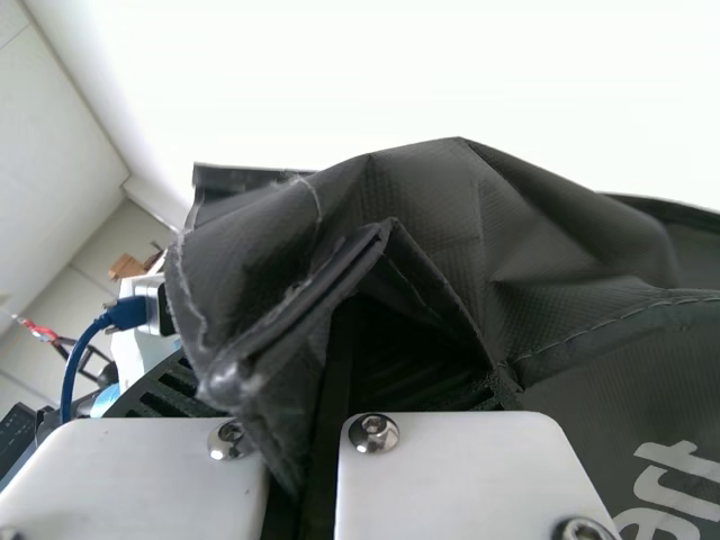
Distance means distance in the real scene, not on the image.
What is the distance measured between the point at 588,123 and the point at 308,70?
465 millimetres

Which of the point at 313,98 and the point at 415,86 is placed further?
the point at 313,98

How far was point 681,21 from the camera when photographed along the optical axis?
36.7 centimetres

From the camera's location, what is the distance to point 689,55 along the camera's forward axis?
1.248ft

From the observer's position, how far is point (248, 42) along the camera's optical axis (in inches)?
31.29

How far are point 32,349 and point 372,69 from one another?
3076 millimetres

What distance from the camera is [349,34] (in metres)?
0.632

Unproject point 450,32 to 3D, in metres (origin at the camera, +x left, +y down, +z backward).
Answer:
(-0.107, -0.283, -0.524)

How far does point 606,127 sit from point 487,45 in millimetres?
164

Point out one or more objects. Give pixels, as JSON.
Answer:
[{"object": "blue cable", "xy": [72, 366]}]

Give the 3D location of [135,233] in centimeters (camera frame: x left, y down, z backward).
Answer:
(142.3, -22.5, -277.6)

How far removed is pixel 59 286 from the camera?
2.689 m

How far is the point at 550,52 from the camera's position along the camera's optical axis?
0.453 m

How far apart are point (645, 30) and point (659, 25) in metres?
0.012

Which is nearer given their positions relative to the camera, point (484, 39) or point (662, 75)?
point (662, 75)

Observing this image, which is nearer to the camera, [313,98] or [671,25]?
[671,25]

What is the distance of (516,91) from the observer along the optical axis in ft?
1.680

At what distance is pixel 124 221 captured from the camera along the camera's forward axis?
2.766 metres
